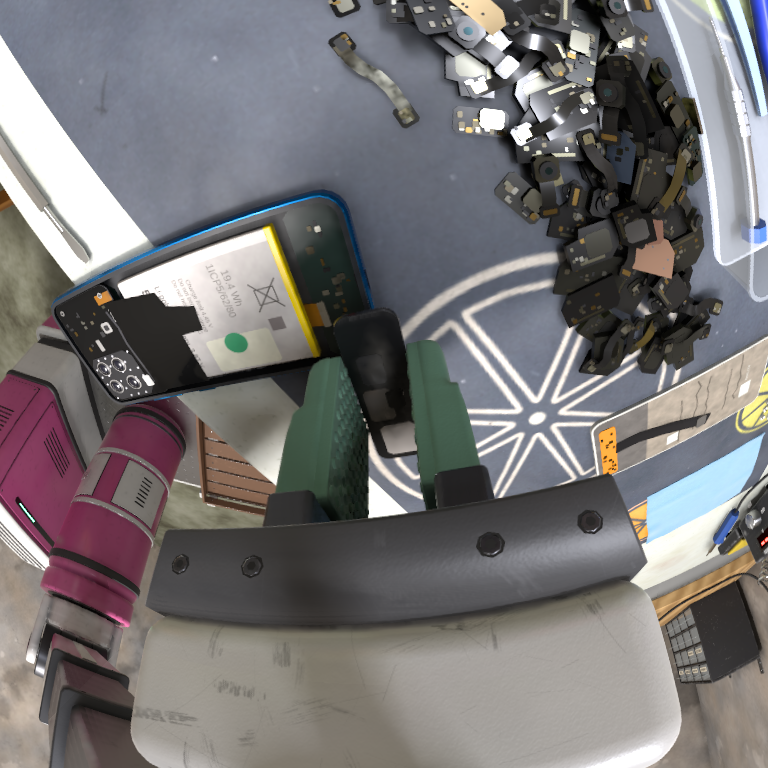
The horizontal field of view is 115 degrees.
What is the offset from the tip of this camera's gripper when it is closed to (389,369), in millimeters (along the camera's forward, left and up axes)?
(-8, -1, 8)

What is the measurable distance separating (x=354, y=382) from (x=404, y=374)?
0.017 meters

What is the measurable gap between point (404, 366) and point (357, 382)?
17 mm

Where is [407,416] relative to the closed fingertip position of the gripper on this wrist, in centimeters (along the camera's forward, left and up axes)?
(0.6, -0.8, -0.9)

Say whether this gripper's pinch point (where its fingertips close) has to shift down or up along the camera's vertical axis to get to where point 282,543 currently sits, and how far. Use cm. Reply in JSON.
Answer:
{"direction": "down", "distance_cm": 2.7}

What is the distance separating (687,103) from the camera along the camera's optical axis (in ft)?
0.292

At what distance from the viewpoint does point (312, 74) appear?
9.7 cm

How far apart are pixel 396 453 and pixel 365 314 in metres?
0.064

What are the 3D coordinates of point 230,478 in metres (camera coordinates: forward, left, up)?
(1.069, 0.463, -0.285)

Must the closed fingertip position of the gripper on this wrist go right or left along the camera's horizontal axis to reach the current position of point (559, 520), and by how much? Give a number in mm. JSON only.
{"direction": "right", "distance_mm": 29}

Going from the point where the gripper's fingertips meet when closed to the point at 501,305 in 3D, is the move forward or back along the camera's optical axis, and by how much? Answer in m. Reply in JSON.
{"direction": "forward", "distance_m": 0.028}

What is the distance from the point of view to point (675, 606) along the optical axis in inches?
22.24

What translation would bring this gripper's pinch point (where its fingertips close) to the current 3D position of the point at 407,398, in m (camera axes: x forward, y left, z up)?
(0.000, -0.008, -0.002)

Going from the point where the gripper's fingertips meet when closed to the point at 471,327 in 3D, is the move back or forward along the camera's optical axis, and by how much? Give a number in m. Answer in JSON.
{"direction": "forward", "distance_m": 0.036}

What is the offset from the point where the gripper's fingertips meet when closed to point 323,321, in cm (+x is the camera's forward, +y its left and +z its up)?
(2.5, 2.6, 2.9)

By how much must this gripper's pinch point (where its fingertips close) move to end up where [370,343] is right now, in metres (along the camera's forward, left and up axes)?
(-0.015, 0.005, 0.015)

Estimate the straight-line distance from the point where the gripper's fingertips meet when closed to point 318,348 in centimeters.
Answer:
4.8

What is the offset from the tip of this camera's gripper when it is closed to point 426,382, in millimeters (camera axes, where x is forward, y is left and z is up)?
(-30, -11, 3)

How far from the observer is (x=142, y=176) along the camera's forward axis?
114 millimetres

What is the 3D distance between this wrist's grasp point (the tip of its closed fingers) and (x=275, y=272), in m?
0.062
